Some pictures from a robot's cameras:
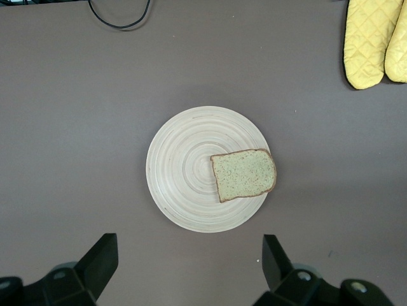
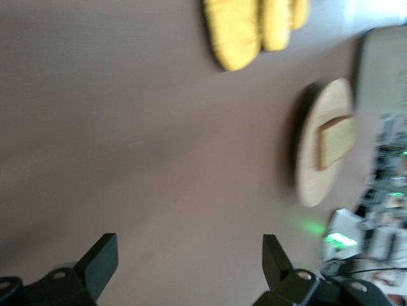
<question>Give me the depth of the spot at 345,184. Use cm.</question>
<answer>99.2cm</answer>
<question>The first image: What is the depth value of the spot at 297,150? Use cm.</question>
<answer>62.7cm</answer>
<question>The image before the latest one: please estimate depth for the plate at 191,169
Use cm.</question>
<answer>62.1cm</answer>
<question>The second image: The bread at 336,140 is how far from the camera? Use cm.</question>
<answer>60.8cm</answer>
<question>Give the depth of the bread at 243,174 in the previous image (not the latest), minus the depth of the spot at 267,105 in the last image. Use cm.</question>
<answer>16.6cm</answer>
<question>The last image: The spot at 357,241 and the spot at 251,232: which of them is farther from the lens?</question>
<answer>The spot at 357,241</answer>
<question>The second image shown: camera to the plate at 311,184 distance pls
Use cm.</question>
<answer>61.2cm</answer>
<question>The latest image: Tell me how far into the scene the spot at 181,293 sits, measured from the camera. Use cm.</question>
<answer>35.7cm</answer>
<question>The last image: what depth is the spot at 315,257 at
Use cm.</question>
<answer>89.4cm</answer>
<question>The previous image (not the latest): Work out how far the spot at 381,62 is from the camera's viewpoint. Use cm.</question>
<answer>60.0cm</answer>
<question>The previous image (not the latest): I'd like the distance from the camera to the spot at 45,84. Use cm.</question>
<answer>61.7cm</answer>
